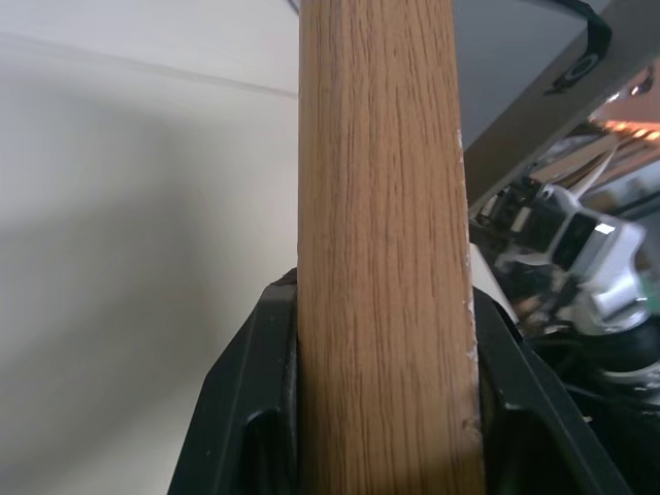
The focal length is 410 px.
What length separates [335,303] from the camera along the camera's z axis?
2.61 inches

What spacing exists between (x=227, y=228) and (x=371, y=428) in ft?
0.663

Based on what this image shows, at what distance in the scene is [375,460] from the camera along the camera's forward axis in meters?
0.061

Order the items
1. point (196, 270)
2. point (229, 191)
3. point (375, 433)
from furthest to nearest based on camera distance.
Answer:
point (229, 191), point (196, 270), point (375, 433)

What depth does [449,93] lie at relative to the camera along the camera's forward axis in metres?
0.076

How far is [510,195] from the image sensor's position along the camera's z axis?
0.299 metres

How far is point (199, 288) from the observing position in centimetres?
21.1

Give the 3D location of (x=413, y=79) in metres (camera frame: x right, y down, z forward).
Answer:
(0.016, -0.032, 0.076)

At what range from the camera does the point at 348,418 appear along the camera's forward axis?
0.062m

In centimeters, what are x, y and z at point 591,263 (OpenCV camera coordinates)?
(18.0, 0.9, 27.6)

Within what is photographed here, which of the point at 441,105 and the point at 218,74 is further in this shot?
the point at 218,74

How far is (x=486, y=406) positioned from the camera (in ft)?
0.202

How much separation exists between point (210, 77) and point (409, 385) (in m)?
0.300

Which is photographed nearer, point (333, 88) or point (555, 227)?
point (333, 88)

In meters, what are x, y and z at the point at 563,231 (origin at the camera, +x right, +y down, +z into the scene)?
(0.163, -0.013, 0.280)

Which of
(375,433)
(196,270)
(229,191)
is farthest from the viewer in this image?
(229,191)

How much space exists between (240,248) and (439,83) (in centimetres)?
19.0

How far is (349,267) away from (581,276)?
276 mm

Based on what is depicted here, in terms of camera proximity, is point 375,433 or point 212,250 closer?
point 375,433

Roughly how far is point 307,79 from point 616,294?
1.000 feet

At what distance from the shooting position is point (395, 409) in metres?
0.062

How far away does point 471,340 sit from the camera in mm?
64

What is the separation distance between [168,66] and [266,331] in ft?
0.853
